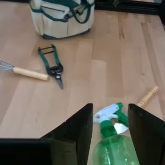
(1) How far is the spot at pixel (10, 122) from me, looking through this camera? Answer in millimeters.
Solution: Roughly 347 millimeters from the viewpoint.
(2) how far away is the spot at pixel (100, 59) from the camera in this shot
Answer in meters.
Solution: Depth: 0.466 meters.
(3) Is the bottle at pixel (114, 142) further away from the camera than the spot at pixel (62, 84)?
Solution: nope
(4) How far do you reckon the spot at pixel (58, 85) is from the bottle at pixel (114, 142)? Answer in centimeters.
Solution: About 21.1 centimeters.
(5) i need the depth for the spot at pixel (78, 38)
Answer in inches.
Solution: 20.7 inches.
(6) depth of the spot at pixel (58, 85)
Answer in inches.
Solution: I'd estimate 16.0 inches.
